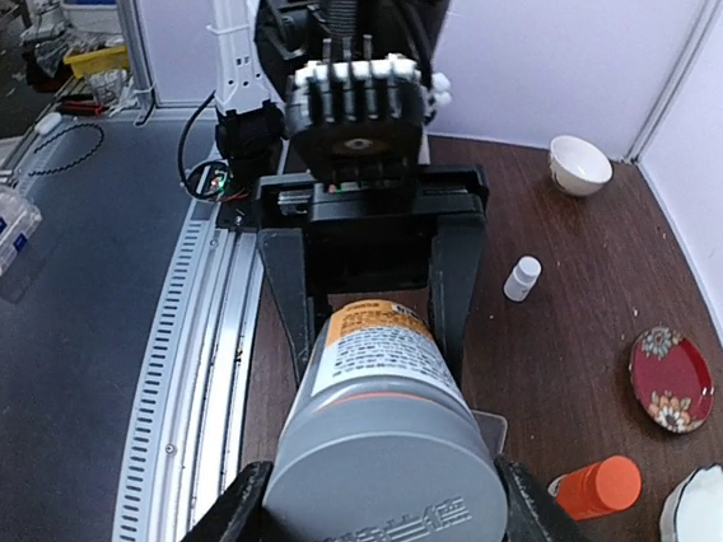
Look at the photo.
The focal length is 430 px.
[request] In a depth map from this camera where larger values mean farther, would the orange bottle at (602,489) have a smaller value than the grey plastic bottle at (385,476)?
[reply] no
[request] If someone named the wrong side of the orange bottle at (602,489) for the grey plastic bottle at (385,476) from the camera's view, which side would the error say: left or right?
[reply] right
[request] Would pushing the grey plastic bottle at (385,476) to the right, as seen from the camera, move it toward the orange bottle at (602,489)?
[reply] yes
[request] If the orange bottle at (602,489) were picked up and set down right beside the grey plastic bottle at (385,476), would it have moved mostly away from the camera or toward the camera?
[reply] toward the camera
